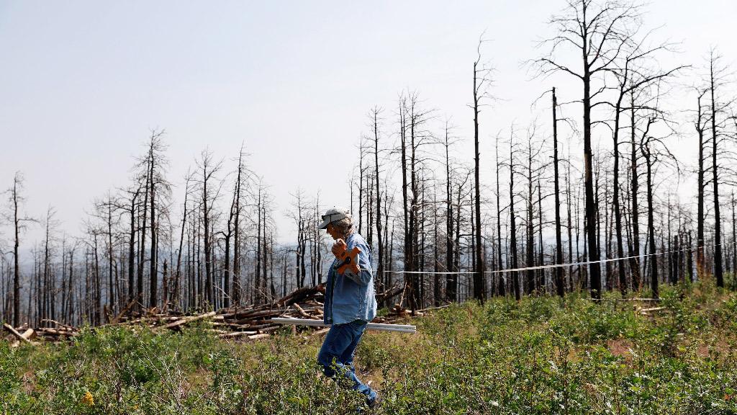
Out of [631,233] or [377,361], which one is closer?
[377,361]

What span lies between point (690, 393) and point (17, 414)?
208 inches

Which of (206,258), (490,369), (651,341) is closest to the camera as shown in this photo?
(490,369)

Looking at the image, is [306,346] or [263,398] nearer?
[263,398]

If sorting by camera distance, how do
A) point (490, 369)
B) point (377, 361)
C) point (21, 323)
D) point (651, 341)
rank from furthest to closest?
point (21, 323) > point (377, 361) > point (651, 341) > point (490, 369)

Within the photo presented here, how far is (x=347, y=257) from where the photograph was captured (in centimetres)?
405

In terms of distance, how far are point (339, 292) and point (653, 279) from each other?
1485cm

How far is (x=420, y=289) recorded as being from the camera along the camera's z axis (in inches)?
902

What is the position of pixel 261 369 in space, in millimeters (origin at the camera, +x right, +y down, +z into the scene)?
(-1018, 1545, 4480)

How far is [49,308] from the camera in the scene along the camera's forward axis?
56.9 m

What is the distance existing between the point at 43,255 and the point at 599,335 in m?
54.3

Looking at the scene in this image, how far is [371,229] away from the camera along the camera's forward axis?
27.4 m

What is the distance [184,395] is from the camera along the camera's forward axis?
180 inches

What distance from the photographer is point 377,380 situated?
641 centimetres

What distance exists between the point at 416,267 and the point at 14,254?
2242cm

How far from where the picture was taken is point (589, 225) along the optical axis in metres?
12.2

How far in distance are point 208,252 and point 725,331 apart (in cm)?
2181

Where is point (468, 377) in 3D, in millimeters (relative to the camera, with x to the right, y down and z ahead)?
(915, 1545, 4289)

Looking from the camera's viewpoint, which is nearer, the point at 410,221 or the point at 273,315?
the point at 273,315

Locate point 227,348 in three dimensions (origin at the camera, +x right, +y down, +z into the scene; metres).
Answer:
(-2.51, 2.49, 8.34)

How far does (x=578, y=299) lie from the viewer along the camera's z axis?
1128 centimetres

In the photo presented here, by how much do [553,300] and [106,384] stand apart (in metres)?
11.1

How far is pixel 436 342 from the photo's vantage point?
7.37 metres
